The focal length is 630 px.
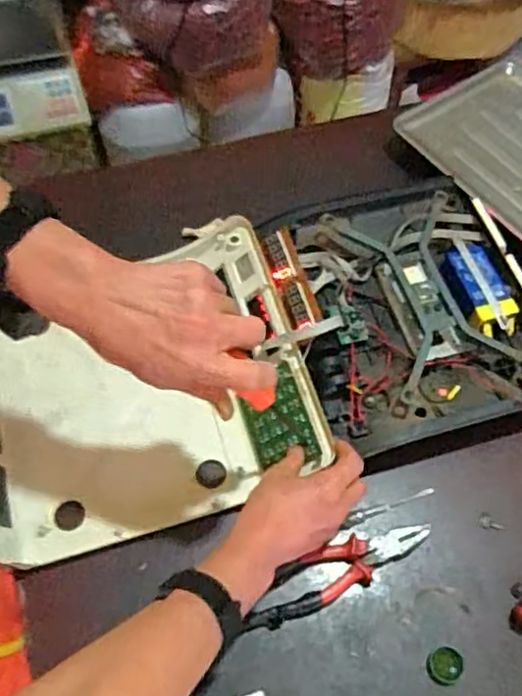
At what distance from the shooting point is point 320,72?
1.42m

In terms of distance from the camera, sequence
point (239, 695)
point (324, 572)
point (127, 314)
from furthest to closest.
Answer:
1. point (324, 572)
2. point (239, 695)
3. point (127, 314)

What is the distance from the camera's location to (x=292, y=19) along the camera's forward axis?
1.34m

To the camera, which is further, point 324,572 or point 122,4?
point 122,4

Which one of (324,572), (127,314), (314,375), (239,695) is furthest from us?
(314,375)

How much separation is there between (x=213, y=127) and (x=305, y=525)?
1082 mm

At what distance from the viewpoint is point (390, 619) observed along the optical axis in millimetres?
603

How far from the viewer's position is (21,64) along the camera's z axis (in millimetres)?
1333

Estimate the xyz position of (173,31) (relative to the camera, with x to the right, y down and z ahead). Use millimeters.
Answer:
(-173, -622, 1276)

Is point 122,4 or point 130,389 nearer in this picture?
point 130,389

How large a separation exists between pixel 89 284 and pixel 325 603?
38.2cm

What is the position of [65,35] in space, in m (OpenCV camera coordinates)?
(-0.421, -0.672, 1.401)

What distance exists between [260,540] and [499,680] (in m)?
0.27

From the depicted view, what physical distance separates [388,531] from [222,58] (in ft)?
3.35

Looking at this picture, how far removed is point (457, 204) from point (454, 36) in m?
0.91

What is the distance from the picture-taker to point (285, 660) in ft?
1.92

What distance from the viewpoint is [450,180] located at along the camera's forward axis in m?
0.81

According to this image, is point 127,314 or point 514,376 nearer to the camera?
point 127,314

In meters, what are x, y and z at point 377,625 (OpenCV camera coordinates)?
(0.113, 0.269, 0.601)

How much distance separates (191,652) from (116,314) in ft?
0.78

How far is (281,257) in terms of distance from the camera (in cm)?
73.2

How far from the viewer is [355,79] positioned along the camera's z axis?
4.627 feet

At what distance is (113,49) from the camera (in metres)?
1.35
